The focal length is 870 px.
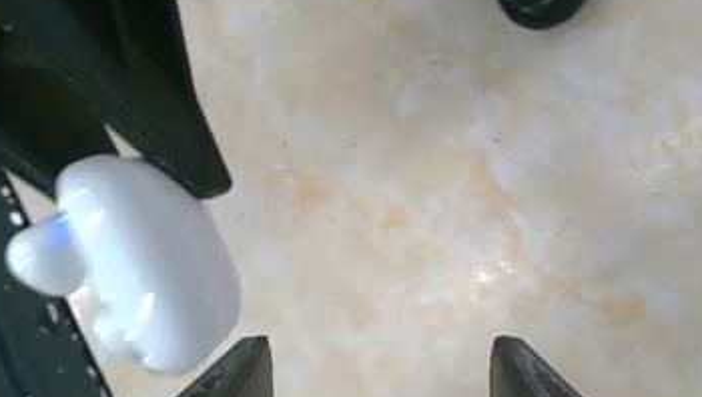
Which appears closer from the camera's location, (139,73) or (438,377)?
(139,73)

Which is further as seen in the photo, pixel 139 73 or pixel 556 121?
pixel 556 121

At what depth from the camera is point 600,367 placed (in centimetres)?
36.0

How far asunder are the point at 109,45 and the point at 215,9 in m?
0.25

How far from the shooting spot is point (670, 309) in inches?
13.58

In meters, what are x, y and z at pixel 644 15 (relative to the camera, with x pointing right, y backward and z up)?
(0.121, -0.351, 0.075)

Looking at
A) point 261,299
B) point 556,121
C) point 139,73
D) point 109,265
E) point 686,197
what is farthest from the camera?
point 261,299

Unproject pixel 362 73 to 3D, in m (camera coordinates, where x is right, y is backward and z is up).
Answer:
(0.006, -0.418, 0.060)

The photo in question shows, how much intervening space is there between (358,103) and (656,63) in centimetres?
14.0

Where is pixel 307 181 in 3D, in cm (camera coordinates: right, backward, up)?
(-2.1, -43.3, 0.8)

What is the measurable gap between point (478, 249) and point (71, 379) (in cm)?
26.9

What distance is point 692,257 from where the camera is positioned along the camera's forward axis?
34.1 centimetres

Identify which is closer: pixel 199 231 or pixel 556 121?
pixel 199 231

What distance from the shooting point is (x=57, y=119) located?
24.0cm

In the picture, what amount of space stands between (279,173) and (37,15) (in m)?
0.25

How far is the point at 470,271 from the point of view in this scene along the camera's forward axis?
1.280ft

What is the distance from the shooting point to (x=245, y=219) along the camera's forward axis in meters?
0.45

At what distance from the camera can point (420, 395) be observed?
0.40 metres

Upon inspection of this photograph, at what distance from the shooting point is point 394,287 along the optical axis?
0.41 metres

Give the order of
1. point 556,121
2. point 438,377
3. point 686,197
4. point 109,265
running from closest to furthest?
point 109,265 < point 686,197 < point 556,121 < point 438,377

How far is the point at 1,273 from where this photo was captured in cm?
54.4

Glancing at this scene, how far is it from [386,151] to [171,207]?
0.737ft

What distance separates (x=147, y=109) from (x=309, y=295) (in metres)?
0.23
